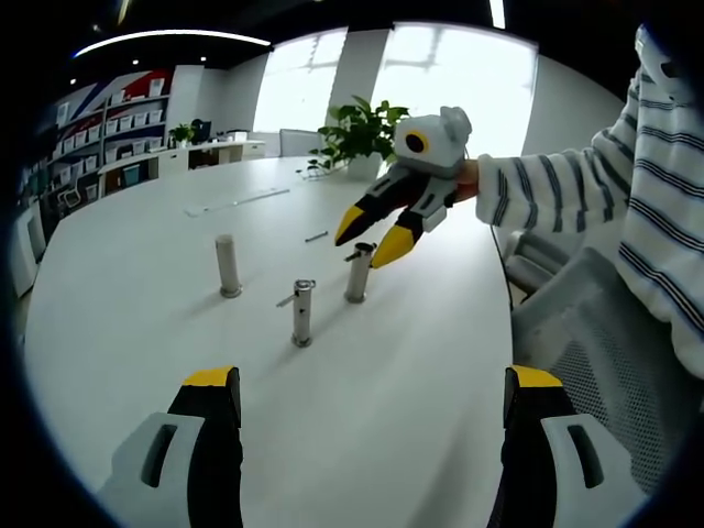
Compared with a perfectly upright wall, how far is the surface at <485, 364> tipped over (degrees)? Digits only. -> 90
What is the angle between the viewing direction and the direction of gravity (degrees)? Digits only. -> 59
